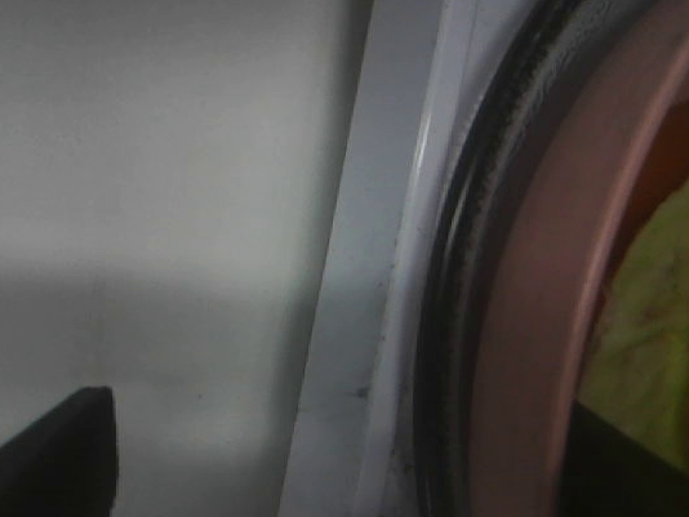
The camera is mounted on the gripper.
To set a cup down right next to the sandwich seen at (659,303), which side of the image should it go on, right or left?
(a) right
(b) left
(a)
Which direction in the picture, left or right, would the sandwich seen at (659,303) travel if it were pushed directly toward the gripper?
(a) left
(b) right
(a)
